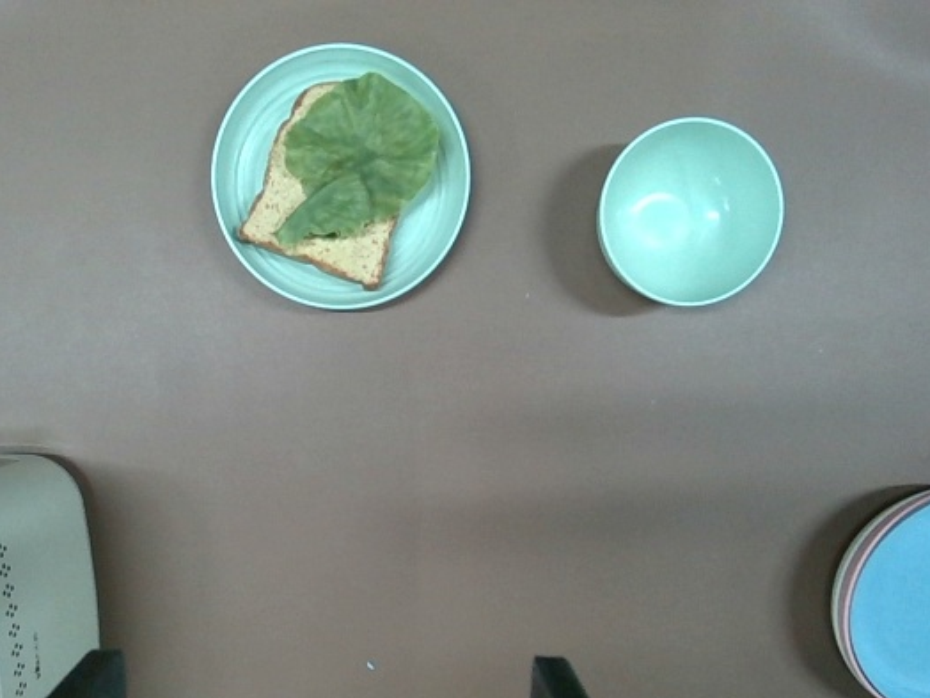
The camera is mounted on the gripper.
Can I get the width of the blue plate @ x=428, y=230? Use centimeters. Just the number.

20

